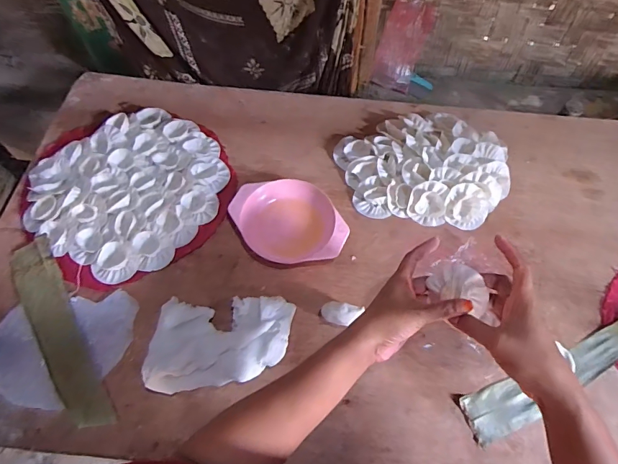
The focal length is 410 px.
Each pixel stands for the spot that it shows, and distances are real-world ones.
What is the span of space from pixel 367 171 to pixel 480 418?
1.346 feet

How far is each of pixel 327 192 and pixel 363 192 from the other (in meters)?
0.062

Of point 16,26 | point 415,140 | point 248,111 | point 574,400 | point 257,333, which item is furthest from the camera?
point 16,26

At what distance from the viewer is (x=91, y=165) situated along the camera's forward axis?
700 mm

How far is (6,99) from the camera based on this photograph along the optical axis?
3.372 feet

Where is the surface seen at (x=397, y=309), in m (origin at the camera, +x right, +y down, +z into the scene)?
(0.095, 0.083, 0.431)

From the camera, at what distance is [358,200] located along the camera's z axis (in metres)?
0.682

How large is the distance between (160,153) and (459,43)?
0.651 m

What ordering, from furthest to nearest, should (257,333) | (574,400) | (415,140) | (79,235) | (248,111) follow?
(248,111) > (415,140) > (79,235) > (257,333) > (574,400)

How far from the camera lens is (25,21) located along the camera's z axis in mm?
985

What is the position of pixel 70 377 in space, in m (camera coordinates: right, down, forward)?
(-0.322, 0.196, 0.555)

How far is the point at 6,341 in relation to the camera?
1.823ft

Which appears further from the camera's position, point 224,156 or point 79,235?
point 224,156

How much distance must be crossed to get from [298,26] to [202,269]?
448 millimetres

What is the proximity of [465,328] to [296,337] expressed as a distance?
0.254 meters

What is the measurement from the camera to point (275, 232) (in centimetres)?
64.4

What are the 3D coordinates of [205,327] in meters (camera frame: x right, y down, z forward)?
(-0.141, 0.130, 0.559)

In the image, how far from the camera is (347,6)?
0.661 metres

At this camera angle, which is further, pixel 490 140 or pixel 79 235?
pixel 490 140

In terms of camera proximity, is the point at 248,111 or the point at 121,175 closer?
the point at 121,175

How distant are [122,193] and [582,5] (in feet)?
2.965

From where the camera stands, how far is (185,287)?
0.613m

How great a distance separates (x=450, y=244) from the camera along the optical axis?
2.129ft
